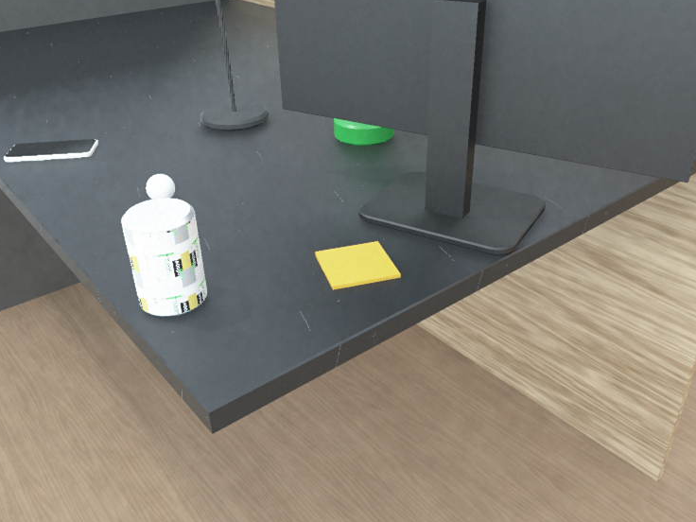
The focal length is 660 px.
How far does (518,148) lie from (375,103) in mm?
204

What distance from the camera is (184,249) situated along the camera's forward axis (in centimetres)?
68.4

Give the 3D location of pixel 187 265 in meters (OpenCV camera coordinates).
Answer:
(-0.168, 0.004, 0.694)

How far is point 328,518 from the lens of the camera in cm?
157.2

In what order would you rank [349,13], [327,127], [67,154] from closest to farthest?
[349,13] < [67,154] < [327,127]

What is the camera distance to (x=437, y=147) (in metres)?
0.844

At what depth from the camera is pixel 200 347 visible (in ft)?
2.197

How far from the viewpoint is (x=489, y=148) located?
3.632 feet

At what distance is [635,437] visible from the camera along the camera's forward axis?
164.7cm

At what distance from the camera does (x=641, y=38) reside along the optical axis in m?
0.689

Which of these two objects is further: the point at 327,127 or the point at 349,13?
the point at 327,127

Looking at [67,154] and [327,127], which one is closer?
[67,154]

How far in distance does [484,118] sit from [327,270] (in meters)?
0.273

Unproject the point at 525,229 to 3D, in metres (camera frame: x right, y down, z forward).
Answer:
(0.227, -0.041, 0.846)

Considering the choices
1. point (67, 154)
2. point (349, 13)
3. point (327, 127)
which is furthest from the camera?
point (327, 127)

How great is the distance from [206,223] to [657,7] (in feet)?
1.946

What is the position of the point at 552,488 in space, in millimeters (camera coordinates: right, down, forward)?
(503, 559, 1632)

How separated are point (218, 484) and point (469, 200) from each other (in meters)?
1.124

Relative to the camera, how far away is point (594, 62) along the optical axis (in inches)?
28.50

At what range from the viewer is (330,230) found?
876 mm

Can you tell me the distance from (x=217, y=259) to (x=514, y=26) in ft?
1.459

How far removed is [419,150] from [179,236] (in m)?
0.547
